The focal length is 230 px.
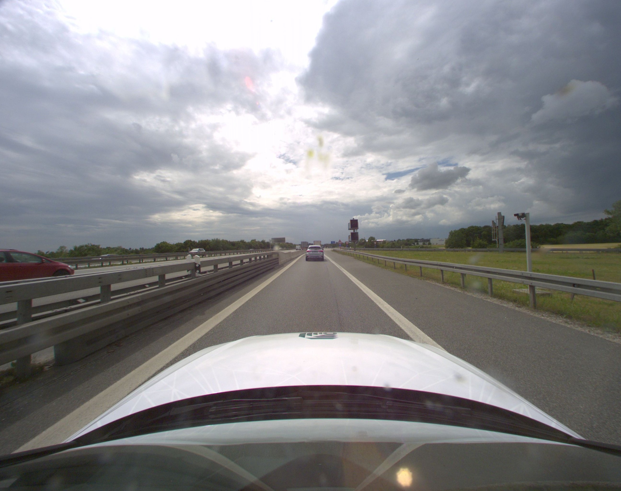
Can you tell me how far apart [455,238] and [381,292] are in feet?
212

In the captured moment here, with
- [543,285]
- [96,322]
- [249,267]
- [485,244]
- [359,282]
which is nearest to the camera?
[96,322]

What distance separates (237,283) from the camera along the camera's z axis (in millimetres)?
9006

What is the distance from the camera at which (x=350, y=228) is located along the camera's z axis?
4168 cm

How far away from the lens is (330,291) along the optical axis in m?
7.70

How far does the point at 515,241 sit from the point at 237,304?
215 ft

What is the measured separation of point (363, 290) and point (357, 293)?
1.99 ft

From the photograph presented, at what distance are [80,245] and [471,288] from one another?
7156 centimetres

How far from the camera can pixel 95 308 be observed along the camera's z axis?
10.3 feet

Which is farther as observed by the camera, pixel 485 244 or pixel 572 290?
pixel 485 244

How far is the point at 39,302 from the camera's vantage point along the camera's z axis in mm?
2934

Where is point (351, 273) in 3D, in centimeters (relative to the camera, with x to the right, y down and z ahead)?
(199, 157, 1251)

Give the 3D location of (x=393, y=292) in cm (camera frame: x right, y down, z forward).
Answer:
(245, 150, 727)

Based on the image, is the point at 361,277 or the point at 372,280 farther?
the point at 361,277

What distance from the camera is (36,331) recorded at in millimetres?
2505

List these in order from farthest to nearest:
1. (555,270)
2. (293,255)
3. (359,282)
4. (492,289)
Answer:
(293,255) → (555,270) → (359,282) → (492,289)

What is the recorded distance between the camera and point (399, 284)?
8.92 meters

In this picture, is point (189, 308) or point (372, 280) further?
point (372, 280)

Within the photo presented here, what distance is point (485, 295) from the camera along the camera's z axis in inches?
273

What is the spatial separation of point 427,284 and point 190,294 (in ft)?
25.8

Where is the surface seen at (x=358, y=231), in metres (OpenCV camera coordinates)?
(7.82, -2.21, 41.60)

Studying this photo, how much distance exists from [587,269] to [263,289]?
68.2ft

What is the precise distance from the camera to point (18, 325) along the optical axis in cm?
263
